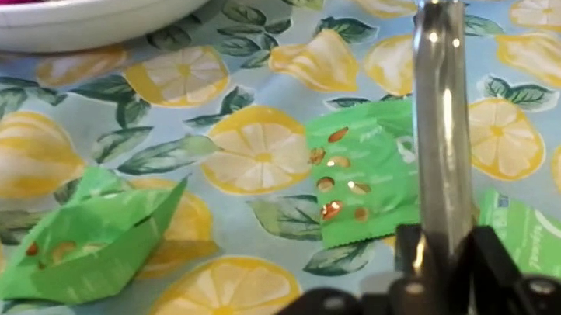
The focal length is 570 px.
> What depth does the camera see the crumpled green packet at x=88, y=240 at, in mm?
296
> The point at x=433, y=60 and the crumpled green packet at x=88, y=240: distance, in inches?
8
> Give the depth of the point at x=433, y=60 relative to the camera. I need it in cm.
16
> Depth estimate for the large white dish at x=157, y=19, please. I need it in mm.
437
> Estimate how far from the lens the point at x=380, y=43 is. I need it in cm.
47
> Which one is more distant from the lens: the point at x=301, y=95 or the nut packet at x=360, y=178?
point at x=301, y=95
